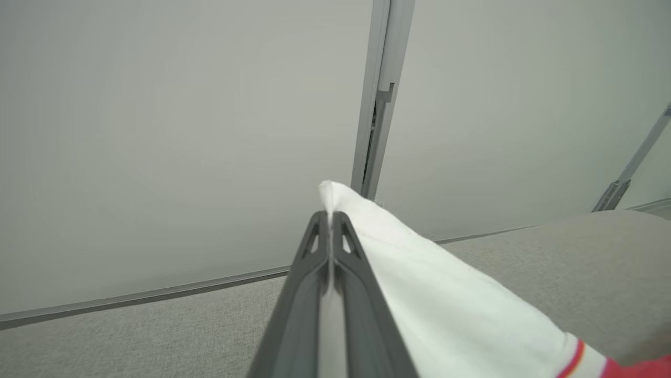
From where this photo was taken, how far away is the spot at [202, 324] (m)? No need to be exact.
It's 0.20 m away.
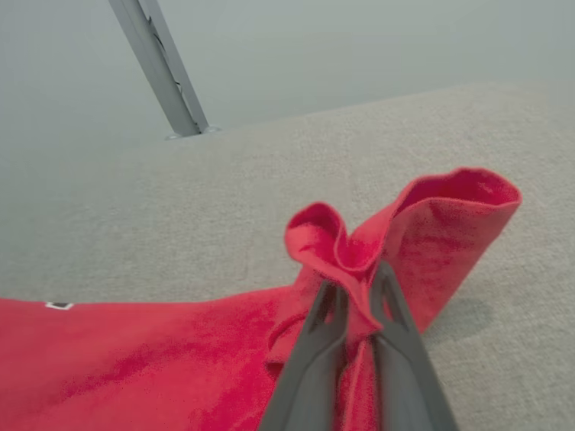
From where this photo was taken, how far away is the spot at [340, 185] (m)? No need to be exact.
It's 0.24 m away.
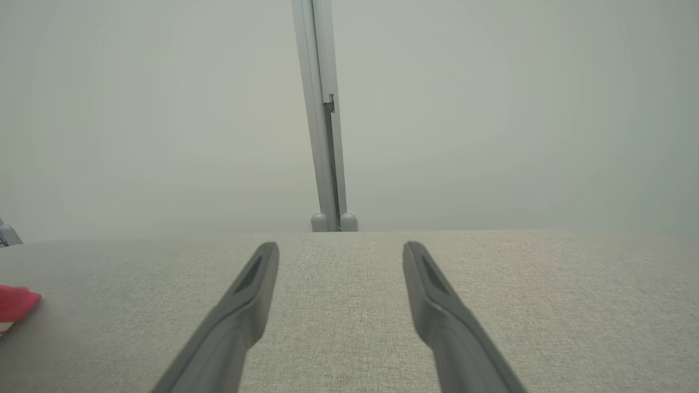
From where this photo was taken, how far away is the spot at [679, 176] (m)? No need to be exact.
It's 0.62 m away.
